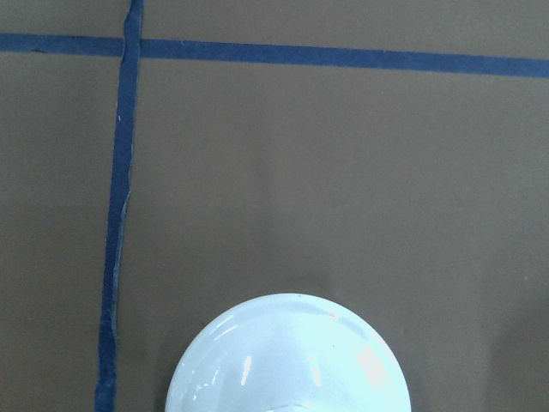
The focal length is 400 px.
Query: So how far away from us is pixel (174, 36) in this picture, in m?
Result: 0.204 metres.
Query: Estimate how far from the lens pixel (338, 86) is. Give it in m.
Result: 0.203 metres.
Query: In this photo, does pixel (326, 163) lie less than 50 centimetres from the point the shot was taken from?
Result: Yes.
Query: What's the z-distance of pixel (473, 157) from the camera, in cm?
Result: 20.2 centimetres.
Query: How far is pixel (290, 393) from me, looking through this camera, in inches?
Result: 7.2 inches.
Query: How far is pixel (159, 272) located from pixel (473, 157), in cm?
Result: 16.7 centimetres.
